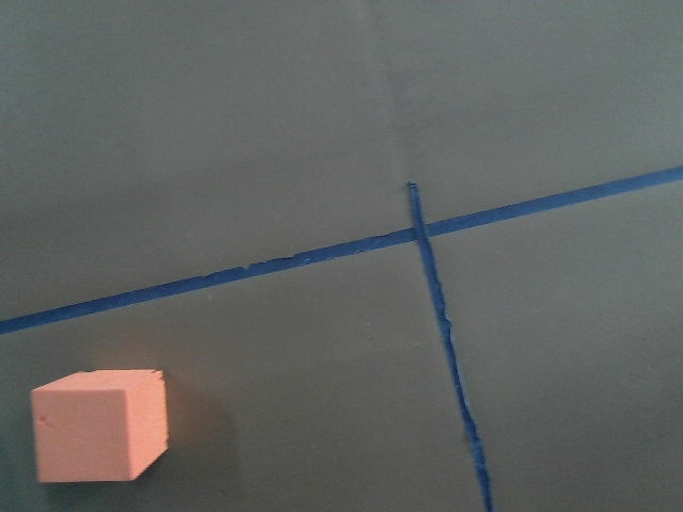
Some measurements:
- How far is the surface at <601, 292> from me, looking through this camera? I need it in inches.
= 14.7
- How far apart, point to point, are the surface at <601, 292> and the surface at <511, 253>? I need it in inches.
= 2.9
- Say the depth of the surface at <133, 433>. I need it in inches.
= 13.0
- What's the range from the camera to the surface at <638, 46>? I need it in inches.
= 14.5
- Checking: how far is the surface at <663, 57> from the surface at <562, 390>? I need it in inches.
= 10.3
